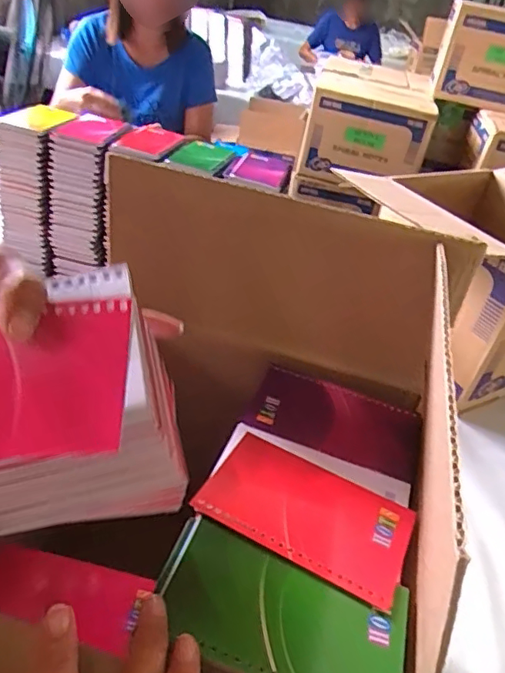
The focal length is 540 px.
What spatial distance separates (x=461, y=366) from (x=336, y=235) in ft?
1.68

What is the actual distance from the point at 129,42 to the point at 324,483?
1.39 metres

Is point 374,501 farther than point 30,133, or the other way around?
point 30,133

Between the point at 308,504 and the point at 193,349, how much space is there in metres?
0.21

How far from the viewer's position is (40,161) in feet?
2.90

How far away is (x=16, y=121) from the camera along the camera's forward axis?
0.90 meters

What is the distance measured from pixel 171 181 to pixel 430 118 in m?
1.44

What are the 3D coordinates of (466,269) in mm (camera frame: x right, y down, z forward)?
(160, -51, 402)

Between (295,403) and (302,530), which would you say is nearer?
(302,530)

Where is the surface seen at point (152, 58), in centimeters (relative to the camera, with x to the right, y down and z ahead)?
(-27.3, -75.5, 145.4)

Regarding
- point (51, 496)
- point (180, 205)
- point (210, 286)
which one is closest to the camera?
point (51, 496)

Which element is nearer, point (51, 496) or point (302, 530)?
point (51, 496)

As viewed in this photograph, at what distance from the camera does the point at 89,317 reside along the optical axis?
0.856ft

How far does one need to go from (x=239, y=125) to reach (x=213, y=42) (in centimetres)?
34.7

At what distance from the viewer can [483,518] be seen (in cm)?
69.7

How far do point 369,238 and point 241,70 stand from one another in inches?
99.45

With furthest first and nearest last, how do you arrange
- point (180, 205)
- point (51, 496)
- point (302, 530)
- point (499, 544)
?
point (499, 544), point (180, 205), point (302, 530), point (51, 496)

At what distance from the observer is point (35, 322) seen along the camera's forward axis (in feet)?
0.85

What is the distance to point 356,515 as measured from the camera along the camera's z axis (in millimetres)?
355

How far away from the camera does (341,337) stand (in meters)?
0.47

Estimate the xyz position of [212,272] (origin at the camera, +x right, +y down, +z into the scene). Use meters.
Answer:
(-0.035, -0.055, 0.468)

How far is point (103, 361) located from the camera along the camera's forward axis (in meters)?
0.24

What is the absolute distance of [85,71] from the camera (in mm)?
1405
